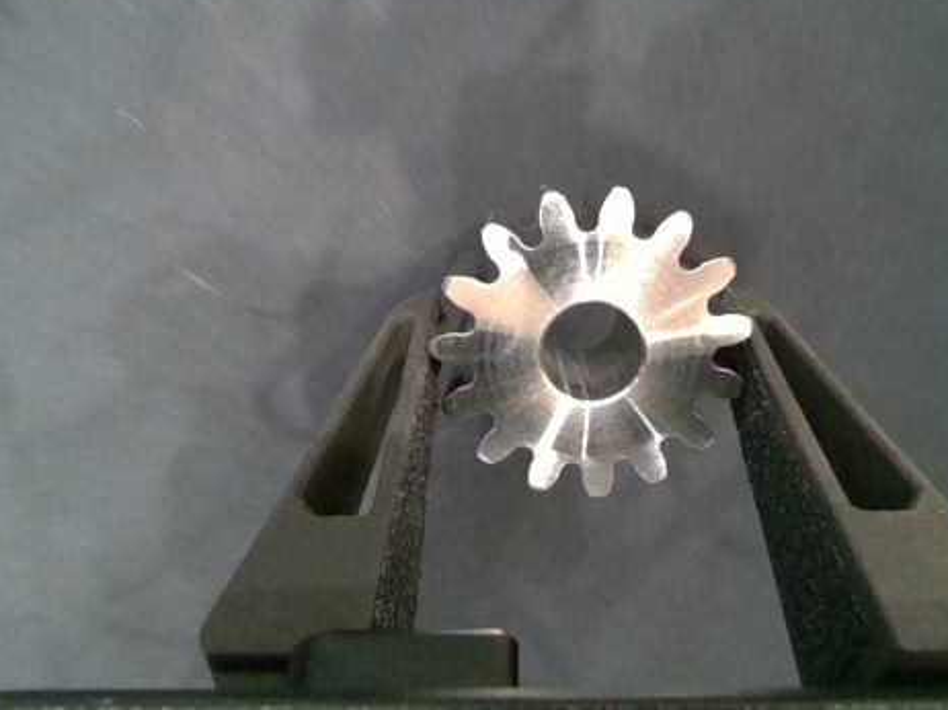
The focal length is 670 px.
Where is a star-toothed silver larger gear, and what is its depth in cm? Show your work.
Position in the image: (591, 419)
Opposite edges: (469, 312), (732, 374)
Span in pixels = sqrt((732 - 469)^2 + (374 - 312)^2) = 270 px
Actual span: about 4.3 cm
Distance = focal length * actual span / span in pixels = 670 * 4.3 / 270 = 10.7 cm
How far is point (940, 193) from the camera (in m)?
0.16
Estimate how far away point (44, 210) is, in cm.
15.4
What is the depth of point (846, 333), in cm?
17.4
